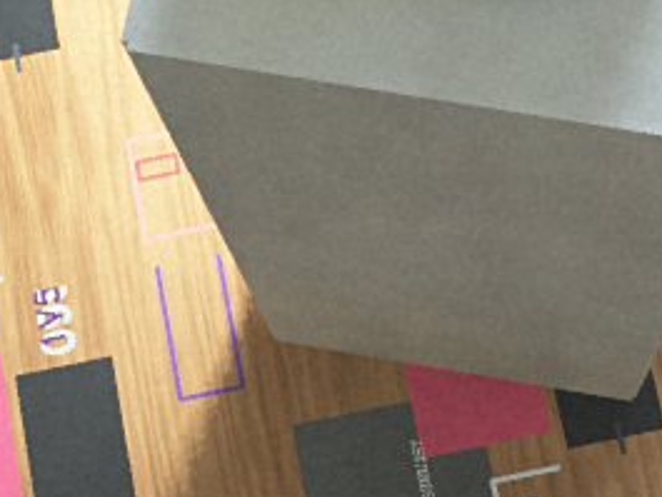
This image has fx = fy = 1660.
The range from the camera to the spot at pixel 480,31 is 665mm.
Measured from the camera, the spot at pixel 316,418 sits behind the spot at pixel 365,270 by 213mm.
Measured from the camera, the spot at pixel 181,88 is 705mm away.
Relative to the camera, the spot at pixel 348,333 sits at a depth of 1097mm.
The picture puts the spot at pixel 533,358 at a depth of 1062mm.
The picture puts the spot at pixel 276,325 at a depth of 1118mm.
